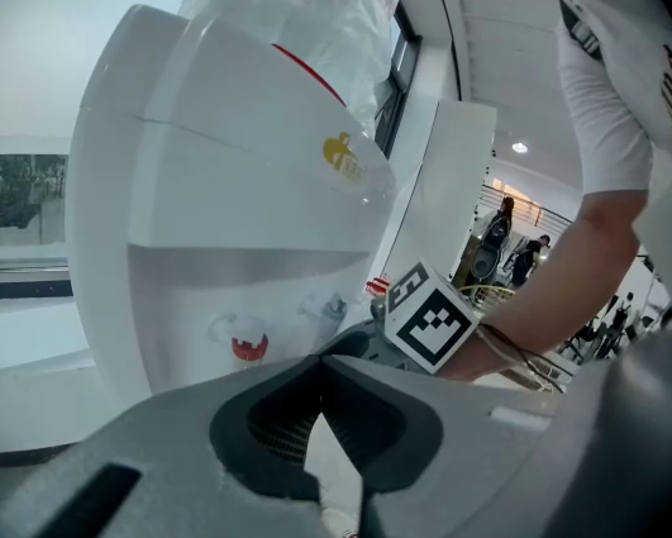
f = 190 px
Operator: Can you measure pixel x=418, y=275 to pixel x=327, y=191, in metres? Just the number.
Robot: 0.110
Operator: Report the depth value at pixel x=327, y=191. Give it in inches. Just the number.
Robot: 5.4
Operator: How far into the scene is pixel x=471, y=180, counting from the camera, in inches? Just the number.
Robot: 39.9
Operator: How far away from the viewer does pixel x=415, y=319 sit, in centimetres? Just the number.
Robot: 14.8
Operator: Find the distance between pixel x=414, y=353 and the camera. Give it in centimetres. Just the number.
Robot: 15.0
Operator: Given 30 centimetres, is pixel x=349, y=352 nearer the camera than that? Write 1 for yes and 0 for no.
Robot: 1
